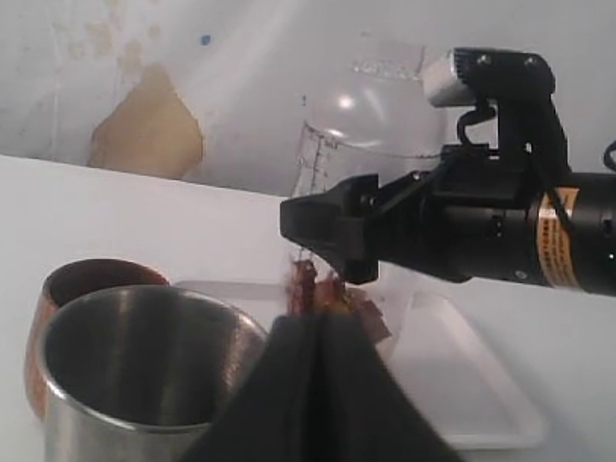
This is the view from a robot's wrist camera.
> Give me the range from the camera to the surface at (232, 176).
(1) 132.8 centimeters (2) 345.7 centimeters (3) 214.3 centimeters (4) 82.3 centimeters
4
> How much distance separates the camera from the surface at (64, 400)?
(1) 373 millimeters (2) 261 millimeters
2
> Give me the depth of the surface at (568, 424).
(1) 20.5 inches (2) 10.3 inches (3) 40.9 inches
1
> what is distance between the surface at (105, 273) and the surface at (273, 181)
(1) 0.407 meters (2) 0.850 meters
1
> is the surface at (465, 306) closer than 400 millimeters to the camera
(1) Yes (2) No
2
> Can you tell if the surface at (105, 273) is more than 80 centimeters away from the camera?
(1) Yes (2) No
2
